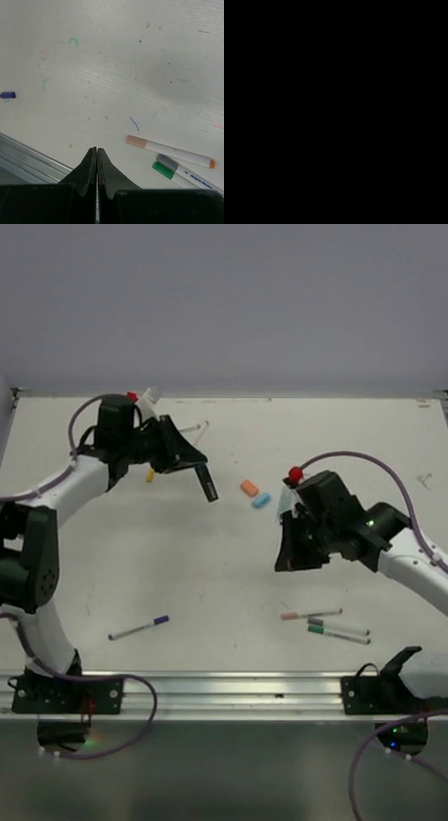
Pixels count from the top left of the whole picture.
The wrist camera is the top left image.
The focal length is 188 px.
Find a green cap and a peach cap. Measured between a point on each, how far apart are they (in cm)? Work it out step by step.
Green cap: at (161, 170), depth ~ 27.6 cm
Peach cap: at (135, 140), depth ~ 28.4 cm
Offset across the image ~ 5.7 cm
Depth offset = 28.4 - 27.6 = 0.8 cm
Straight-line distance = sqrt(offset across the image**2 + depth offset**2) = sqrt(5.7**2 + 0.8**2) = 5.8 cm
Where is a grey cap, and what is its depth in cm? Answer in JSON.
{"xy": [165, 160], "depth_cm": 27.2}
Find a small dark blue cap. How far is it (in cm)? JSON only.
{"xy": [7, 95], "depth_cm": 35.8}
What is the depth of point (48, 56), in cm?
30.5
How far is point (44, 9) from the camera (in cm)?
28.1
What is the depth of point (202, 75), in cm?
22.6
